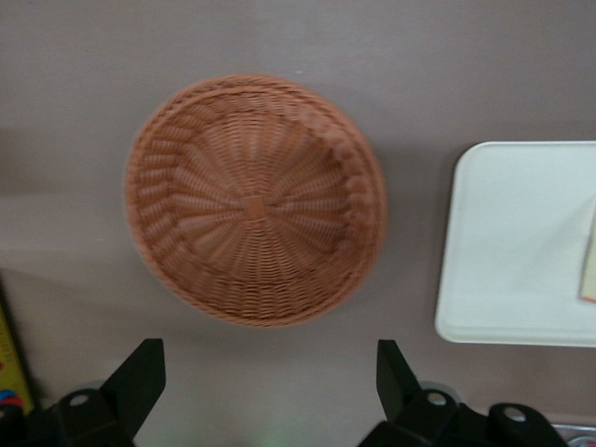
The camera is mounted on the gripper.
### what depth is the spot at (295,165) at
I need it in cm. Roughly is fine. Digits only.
42

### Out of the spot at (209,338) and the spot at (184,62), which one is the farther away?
spot at (209,338)

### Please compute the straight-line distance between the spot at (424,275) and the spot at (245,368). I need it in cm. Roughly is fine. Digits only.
30

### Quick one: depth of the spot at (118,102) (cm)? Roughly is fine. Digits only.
42

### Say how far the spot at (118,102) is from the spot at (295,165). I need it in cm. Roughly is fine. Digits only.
22

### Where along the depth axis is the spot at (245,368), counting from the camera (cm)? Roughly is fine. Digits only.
55

